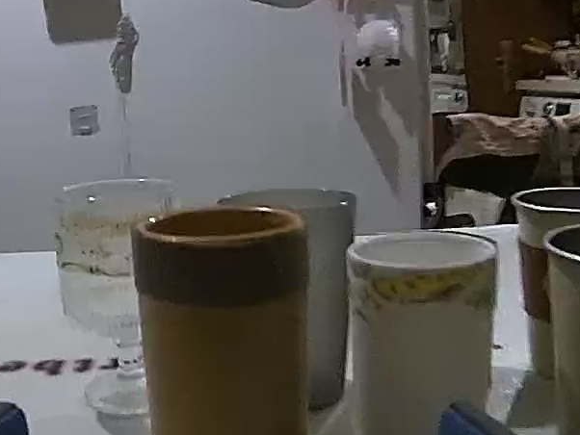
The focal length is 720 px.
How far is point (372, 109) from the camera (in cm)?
135.3
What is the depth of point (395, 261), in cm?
29.5
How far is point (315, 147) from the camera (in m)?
1.367
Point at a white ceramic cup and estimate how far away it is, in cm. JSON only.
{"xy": [419, 289], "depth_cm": 26.8}
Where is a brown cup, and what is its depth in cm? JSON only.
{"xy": [216, 276], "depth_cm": 26.0}
